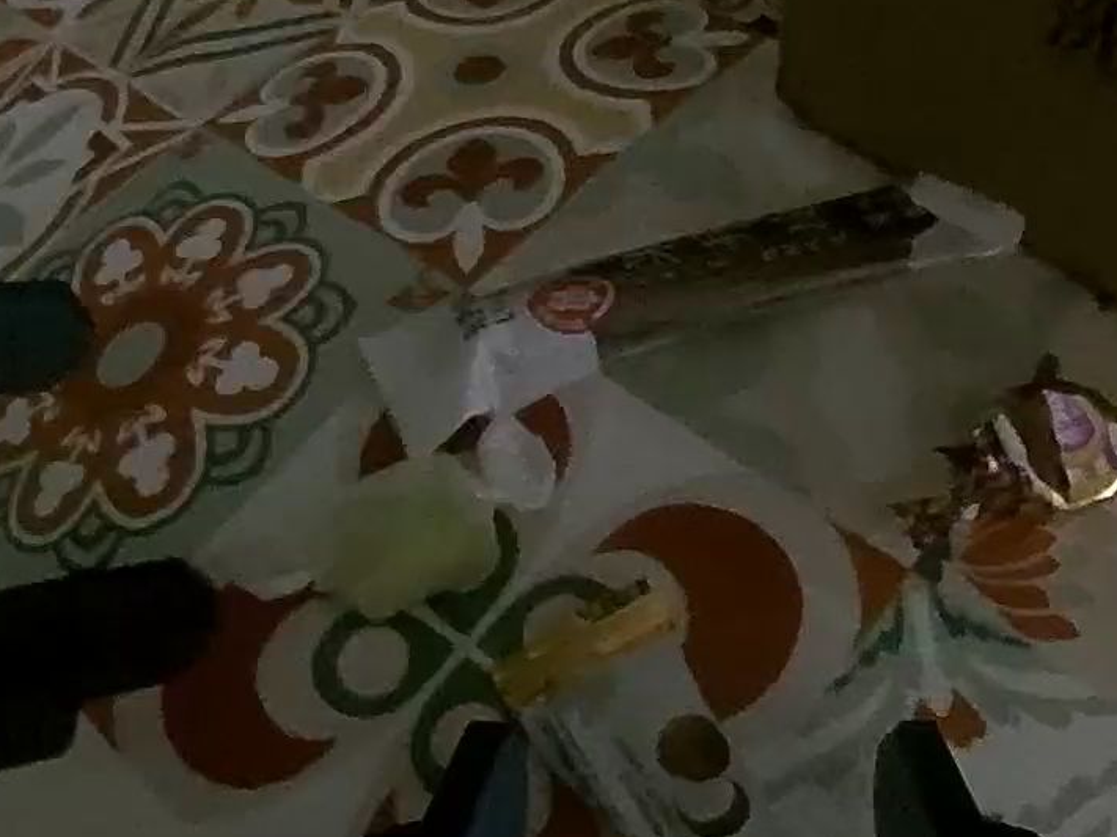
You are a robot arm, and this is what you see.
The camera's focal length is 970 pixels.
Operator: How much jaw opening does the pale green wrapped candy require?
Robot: 2.0 cm
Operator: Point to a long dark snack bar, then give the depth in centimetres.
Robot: (765, 267), 15.4 cm
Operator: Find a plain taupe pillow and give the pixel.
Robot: Plain taupe pillow not visible
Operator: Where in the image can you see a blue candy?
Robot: Blue candy not visible
